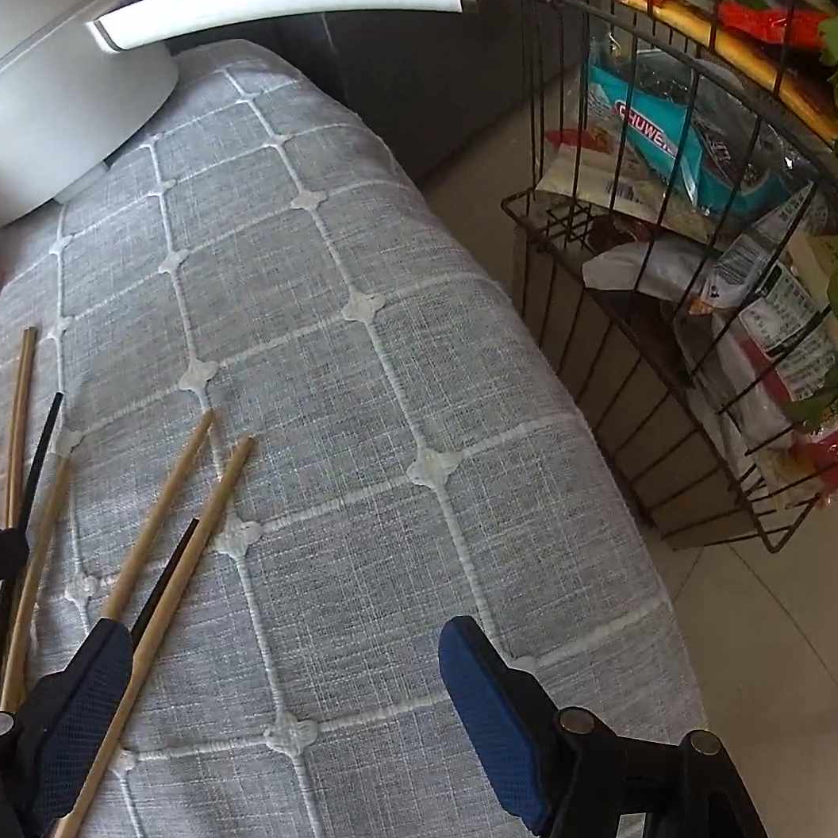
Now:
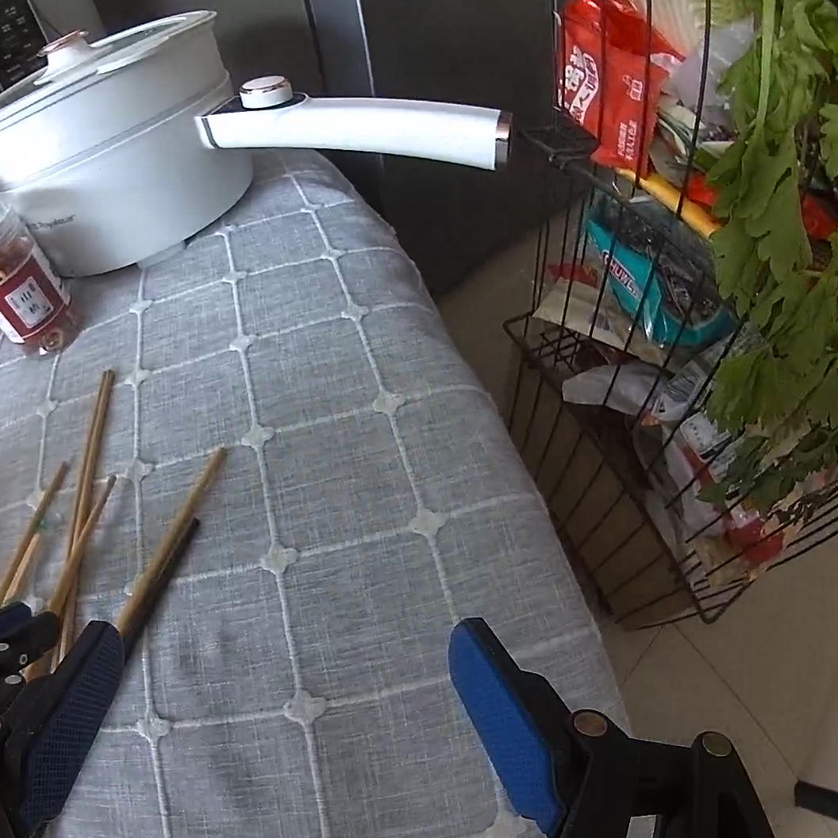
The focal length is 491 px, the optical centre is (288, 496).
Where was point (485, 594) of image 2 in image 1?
[521, 566]
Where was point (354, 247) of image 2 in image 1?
[302, 129]
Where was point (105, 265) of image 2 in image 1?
[19, 208]
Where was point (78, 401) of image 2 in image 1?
[1, 370]
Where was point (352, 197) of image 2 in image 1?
[297, 79]
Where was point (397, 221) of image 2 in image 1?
[361, 108]
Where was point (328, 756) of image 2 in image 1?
[326, 793]
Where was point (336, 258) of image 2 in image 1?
[282, 144]
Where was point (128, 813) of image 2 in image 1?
out of view
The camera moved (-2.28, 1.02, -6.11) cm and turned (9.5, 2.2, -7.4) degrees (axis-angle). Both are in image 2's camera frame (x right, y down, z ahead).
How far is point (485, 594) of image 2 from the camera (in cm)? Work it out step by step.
In image 1: (521, 566)
Lens distortion: too large to triangulate
Estimated depth ≈ 19.4 cm
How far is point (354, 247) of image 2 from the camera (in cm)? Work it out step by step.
In image 1: (302, 129)
Lens distortion: too large to triangulate
Estimated depth ≈ 31.0 cm
